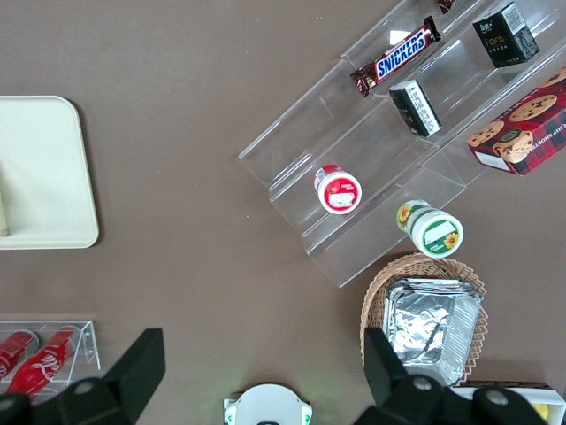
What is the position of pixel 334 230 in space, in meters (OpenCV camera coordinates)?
(0.075, 0.034, 0.569)

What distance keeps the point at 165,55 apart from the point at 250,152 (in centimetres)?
19.1

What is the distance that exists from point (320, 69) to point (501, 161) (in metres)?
0.29

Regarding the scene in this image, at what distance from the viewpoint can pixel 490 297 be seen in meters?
0.68

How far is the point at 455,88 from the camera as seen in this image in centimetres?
56.0

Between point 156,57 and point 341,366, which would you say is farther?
point 341,366

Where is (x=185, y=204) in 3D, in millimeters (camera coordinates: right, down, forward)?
(-177, -8, 603)

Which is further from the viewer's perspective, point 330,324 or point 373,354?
point 330,324

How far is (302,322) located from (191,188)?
33.0cm

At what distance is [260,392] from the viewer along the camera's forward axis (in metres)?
0.70

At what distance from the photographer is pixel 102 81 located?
541mm

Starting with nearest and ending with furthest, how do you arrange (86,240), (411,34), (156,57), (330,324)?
1. (411,34)
2. (156,57)
3. (86,240)
4. (330,324)

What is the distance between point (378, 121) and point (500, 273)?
377 mm

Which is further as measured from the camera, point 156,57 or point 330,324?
point 330,324

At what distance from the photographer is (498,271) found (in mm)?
664

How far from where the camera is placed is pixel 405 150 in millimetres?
592

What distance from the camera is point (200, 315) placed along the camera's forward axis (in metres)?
0.67

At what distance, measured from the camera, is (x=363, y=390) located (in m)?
0.76

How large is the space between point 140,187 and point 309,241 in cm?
30.0

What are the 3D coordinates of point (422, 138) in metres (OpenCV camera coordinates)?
(0.196, -0.104, 0.515)

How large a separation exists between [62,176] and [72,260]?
15.4cm

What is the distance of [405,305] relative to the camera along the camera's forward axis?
24.58 inches

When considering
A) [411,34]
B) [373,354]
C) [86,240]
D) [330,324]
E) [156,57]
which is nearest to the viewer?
[373,354]
